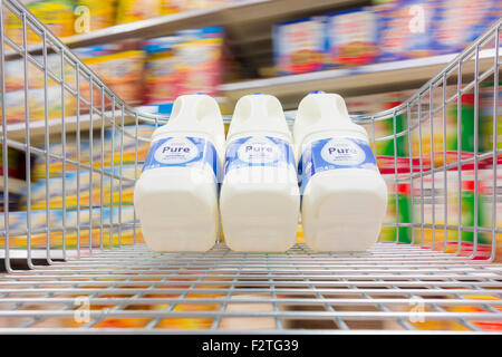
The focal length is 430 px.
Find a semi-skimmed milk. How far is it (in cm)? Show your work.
Position in the image: (337, 177)
Edge pixels: (319, 93), (351, 250)
Span in pixels = sqrt((351 - 319)^2 + (250 - 93)^2) = 160 px
Actual span: about 21.4 cm
Distance from the camera = focal length * actual span / span in pixels = 430 * 21.4 / 160 = 57.5 cm
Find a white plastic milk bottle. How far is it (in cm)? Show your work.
Position in the image: (259, 179)
Edge pixels: (258, 94), (260, 251)
Span in pixels = sqrt((260 - 258)^2 + (251 - 94)^2) = 157 px
Actual span: about 20.6 cm
Distance from the camera = focal length * actual span / span in pixels = 430 * 20.6 / 157 = 56.4 cm
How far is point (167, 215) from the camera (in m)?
0.55
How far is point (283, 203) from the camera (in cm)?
54.2
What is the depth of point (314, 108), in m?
0.68
